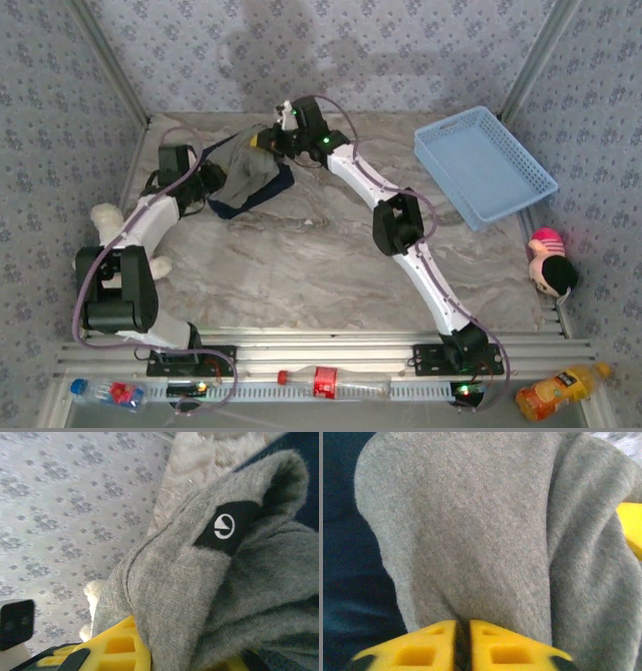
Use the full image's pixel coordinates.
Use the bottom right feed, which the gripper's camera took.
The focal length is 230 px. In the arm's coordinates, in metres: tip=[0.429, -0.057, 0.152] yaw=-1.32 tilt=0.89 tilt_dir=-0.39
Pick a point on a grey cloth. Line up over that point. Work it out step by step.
Grey cloth: pixel (491, 522)
Where the gripper would land: (462, 633)
Error right in the picture ≈ 0.005 m
Error up in the picture ≈ 0.044 m
Picture right, in the arm's axes = (cos(yaw), sin(yaw)) = (cos(-1.32), sin(-1.32)) = (0.248, -0.969)
Picture up, in the arm's axes = (-sin(yaw), cos(yaw)) = (0.969, 0.248)
Move = error right × picture right + error up × picture up = 0.005 × (0.248, -0.969) + 0.044 × (0.969, 0.248) = (0.044, 0.006) m
Target = tip + move = (0.429, -0.057) + (0.044, 0.006) = (0.473, -0.051) m
Length of the move = √(0.044² + 0.006²) = 0.044 m
Lined up to begin with (within 0.02 m)? 0.044 ≥ 0.02, so no
